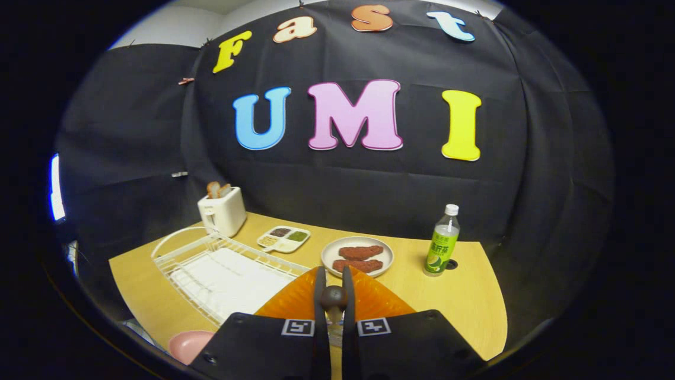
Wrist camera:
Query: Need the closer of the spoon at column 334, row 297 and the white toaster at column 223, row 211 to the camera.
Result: The spoon
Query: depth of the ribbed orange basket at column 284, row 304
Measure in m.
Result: 0.083 meters
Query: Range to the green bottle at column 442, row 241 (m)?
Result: 0.366 meters
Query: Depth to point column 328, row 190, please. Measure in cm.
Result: 73.6 centimeters
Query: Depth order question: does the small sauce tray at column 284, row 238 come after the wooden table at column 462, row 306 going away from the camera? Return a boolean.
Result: True
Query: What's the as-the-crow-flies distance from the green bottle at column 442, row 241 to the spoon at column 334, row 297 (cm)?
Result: 36.8 centimeters
